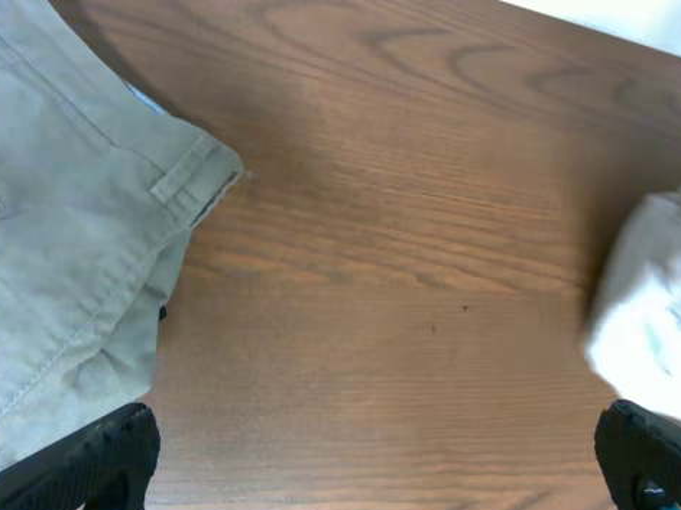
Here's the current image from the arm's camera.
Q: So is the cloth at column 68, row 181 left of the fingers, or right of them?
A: Left, no doubt.
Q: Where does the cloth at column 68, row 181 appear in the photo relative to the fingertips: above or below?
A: The cloth at column 68, row 181 appears above the fingertips in the photo.
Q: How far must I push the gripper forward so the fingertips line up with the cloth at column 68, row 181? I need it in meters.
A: Roughly 0.156 meters.
